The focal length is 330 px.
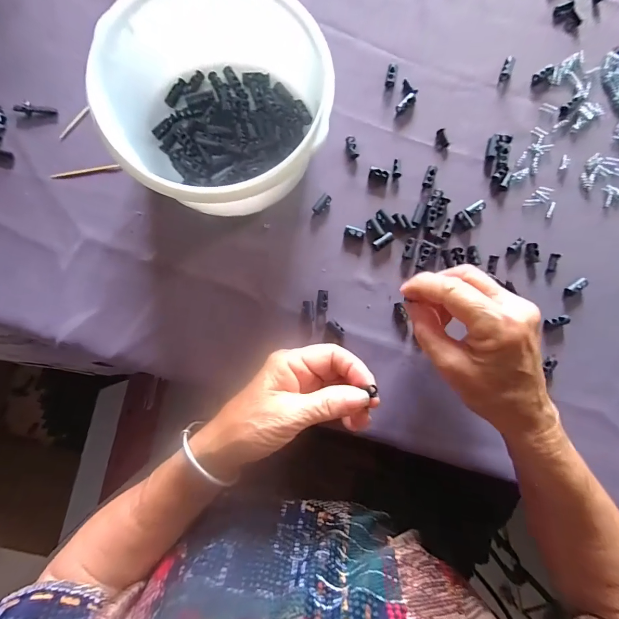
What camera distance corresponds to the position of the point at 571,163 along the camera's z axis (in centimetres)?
30.5

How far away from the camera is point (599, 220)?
30.6 centimetres

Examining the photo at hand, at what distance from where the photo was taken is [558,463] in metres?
0.210

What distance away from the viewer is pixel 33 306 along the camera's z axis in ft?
0.919

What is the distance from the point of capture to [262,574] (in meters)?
0.230

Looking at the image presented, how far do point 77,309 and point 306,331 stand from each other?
0.194 metres

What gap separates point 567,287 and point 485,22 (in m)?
0.254

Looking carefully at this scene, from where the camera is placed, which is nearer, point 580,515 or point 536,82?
point 580,515

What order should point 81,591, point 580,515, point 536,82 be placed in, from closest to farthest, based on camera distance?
1. point 580,515
2. point 81,591
3. point 536,82

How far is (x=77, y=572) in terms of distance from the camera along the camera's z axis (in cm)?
25.0

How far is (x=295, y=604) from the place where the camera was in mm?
206

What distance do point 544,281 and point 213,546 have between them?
345 mm

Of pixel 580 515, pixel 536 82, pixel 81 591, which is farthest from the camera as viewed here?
pixel 536 82

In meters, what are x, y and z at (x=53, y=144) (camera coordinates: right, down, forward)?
(-0.225, -0.145, 0.295)

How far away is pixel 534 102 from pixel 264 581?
450 mm

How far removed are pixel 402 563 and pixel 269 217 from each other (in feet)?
0.959

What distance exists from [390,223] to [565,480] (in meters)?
0.220

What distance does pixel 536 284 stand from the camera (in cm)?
30.0

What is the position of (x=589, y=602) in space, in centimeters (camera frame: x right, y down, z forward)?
(19.4, 20.3, 23.2)

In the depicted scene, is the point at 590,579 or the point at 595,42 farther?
the point at 595,42

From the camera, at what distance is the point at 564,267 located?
0.980 ft

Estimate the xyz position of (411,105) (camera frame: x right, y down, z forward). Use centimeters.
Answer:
(9.2, -18.5, 30.4)
